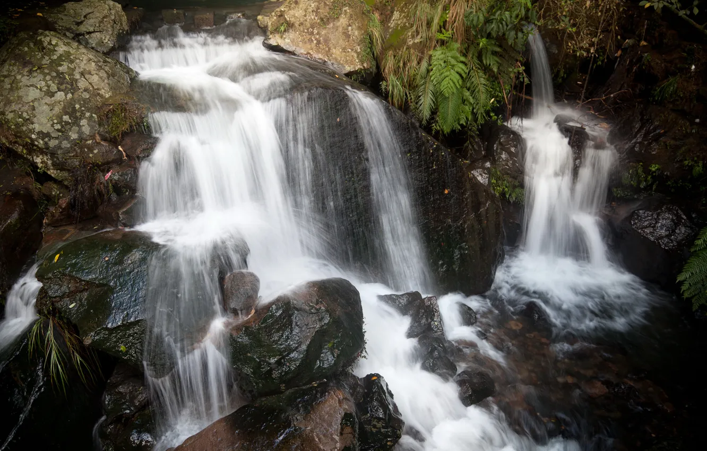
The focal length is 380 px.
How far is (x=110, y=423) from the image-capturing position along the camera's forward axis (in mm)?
3475

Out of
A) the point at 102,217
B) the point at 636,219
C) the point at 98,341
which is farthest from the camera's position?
the point at 636,219

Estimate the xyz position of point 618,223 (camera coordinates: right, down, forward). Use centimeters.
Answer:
(424, -4, 602)

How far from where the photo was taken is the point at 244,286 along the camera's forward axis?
371 cm

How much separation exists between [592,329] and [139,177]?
20.5 ft

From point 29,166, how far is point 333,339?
4.52 metres

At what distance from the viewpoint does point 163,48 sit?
21.3 feet

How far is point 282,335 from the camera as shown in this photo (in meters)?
3.37

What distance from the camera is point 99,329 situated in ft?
11.1

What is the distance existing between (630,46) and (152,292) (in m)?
8.25

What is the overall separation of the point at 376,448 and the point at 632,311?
4387 mm

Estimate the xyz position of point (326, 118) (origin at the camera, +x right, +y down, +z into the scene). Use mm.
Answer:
(-354, -1387, 4883)

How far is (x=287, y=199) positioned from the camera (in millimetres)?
4961

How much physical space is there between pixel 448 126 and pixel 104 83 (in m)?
4.83

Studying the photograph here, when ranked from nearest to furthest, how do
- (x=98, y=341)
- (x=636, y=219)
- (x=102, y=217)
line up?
(x=98, y=341), (x=102, y=217), (x=636, y=219)

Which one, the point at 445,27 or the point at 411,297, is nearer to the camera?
the point at 411,297

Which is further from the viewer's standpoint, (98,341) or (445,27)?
(445,27)

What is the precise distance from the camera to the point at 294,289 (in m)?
3.71

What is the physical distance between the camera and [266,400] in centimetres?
329

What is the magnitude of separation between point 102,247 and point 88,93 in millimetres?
2468

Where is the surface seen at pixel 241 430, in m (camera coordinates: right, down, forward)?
(-0.92, 1.68, 3.10)

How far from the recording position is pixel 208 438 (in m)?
3.12

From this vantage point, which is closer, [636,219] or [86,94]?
[86,94]
